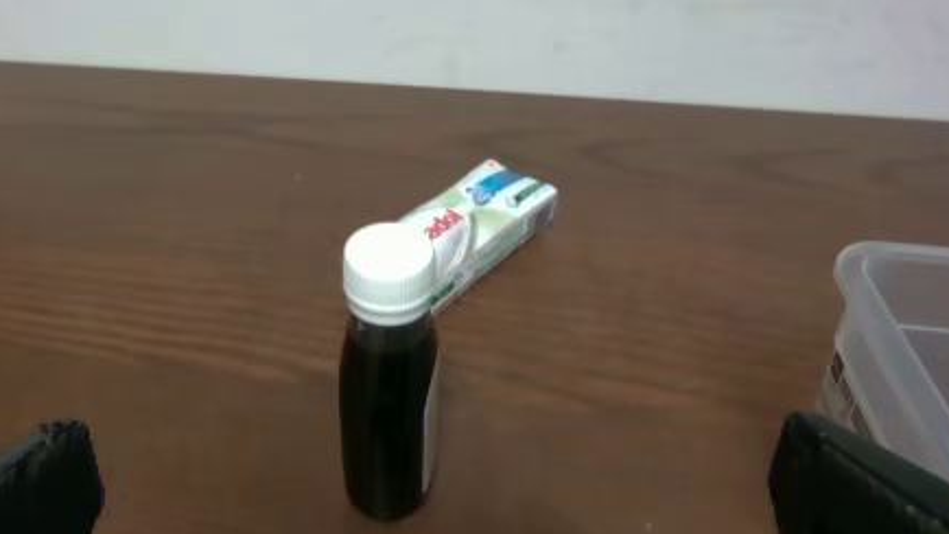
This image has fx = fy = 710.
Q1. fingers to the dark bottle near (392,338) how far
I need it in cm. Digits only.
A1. 13.9

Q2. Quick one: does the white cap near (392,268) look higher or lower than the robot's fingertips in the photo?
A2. higher

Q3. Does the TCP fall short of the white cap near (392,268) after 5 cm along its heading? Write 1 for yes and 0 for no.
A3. 1

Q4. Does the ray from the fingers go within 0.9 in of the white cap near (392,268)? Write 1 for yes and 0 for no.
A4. 0

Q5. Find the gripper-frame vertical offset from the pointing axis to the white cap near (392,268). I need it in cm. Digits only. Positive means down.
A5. 4.7

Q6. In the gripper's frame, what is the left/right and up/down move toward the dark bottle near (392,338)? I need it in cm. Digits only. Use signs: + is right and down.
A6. (-0.8, 7.1)

